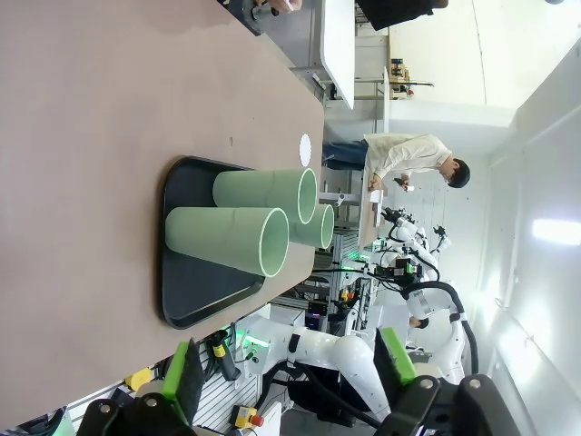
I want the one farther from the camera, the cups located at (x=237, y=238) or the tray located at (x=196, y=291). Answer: tray
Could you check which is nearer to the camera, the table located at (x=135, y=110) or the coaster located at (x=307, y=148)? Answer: table
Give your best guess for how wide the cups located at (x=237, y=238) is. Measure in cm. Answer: 7.4
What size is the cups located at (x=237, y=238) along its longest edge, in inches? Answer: 6.8
